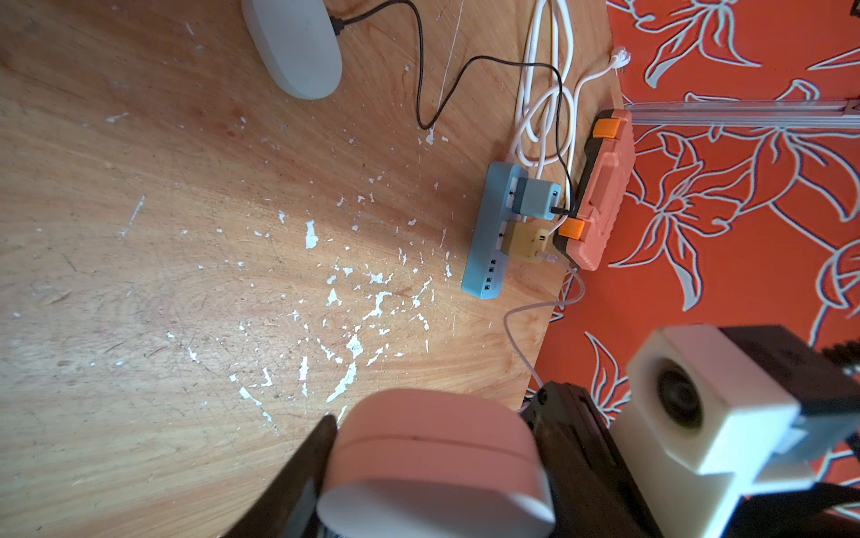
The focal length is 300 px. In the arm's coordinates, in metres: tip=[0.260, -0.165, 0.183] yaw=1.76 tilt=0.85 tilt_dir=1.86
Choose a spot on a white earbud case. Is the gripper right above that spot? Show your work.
White earbud case: pixel (433, 447)
Spot straight below the gripper: (243, 274)
Offset right in the picture ≈ -0.016 m (measured parallel to the ground, though from here the point appears right of the landing spot)
Offset up in the picture ≈ 0.021 m (measured parallel to the ground, though from here the point appears below the landing spot)
Picture right, in the arm's axes = (cos(yaw), sin(yaw)) = (cos(1.76), sin(1.76)) = (-0.188, 0.982)
Picture up, in the arm's axes = (-sin(yaw), cos(yaw)) = (-0.982, -0.188)
Move = offset right * picture right + offset up * picture up = -0.016 * (-0.188, 0.982) + 0.021 * (-0.982, -0.188) = (-0.018, -0.020) m
New position = tip + move = (0.260, -0.165) + (-0.018, -0.020) = (0.242, -0.185) m
Length of the move = sqrt((-0.018)^2 + (-0.020)^2) = 0.027 m
Lined up (within 0.02 m)? 0.027 >= 0.02, so no
